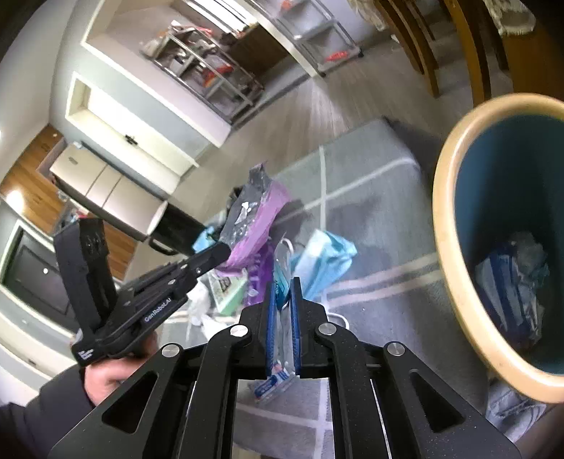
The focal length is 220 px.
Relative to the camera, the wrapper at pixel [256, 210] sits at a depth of 20.0 cm.
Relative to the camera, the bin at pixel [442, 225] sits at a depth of 12.1 cm.
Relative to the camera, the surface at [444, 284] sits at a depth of 12.6 cm.
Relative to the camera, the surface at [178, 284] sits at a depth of 14.9 cm.
